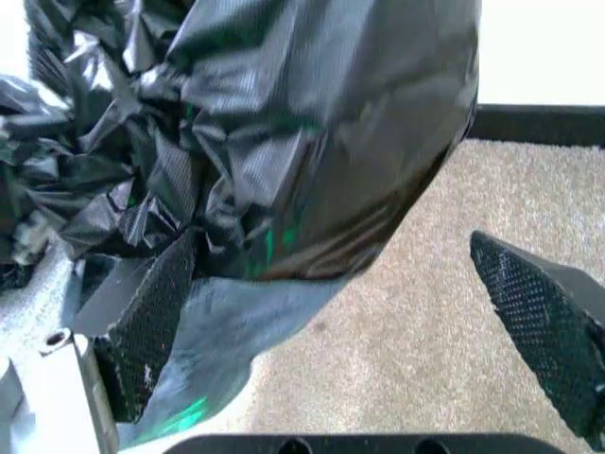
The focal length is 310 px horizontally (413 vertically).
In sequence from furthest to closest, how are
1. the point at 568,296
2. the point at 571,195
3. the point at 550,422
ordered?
1. the point at 571,195
2. the point at 550,422
3. the point at 568,296

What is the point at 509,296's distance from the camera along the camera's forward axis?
99mm

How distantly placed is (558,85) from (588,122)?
61mm

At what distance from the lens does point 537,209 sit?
0.424m

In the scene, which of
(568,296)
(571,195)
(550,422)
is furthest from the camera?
(571,195)

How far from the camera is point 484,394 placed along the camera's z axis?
14.21 inches

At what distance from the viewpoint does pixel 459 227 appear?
454mm

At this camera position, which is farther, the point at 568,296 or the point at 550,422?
the point at 550,422

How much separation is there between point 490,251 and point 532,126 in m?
0.456

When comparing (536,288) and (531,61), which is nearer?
(536,288)

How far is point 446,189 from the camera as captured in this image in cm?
48.7

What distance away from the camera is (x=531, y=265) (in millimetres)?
89

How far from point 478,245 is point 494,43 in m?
0.397

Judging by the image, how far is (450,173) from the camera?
1.624 feet

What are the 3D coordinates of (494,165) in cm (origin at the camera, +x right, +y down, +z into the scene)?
(30.3, -7.3, 47.3)

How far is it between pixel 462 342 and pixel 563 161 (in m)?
0.255

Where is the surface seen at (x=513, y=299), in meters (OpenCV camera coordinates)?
(0.068, 0.017, 0.096)

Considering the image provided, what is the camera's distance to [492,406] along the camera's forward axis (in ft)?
1.161

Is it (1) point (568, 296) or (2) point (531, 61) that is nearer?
(1) point (568, 296)

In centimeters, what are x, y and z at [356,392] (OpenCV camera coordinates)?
(7.7, 16.6, 41.0)

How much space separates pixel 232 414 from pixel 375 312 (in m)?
0.240

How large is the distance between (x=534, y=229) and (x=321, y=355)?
321mm

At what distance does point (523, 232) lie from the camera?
16.47 inches
